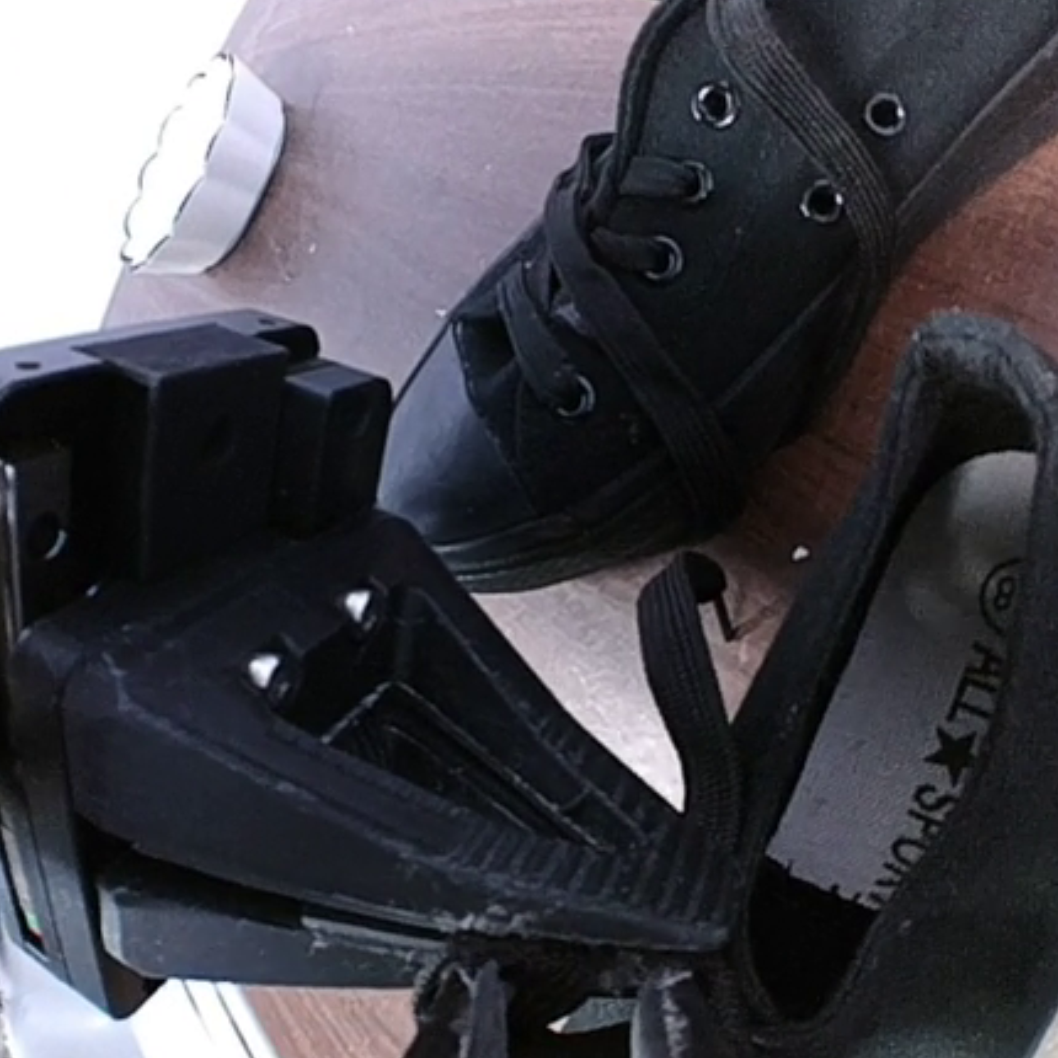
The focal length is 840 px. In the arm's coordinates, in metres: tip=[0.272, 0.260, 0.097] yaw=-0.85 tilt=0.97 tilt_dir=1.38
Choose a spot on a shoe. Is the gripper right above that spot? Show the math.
Shoe: at (965, 714)
Going straight down, the gripper lands at: (847, 902)
Offset right in the picture ≈ 0.034 m
Offset up in the picture ≈ 0.034 m
Picture right, in the arm's axes = (cos(yaw), sin(yaw)) = (cos(-0.85), sin(-0.85)) = (0.660, -0.751)
Picture up, in the arm's axes = (-sin(yaw), cos(yaw)) = (0.751, 0.660)
Move = offset right × picture right + offset up × picture up = 0.034 × (0.660, -0.751) + 0.034 × (0.751, 0.660) = (0.048, -0.003) m
Goal = tip + move = (0.272, 0.260) + (0.048, -0.003) = (0.320, 0.257) m
Distance to move = √(0.048² + (-0.003)²) = 0.048 m
Lined up (within 0.02 m)? 0.048 ≥ 0.02, so no
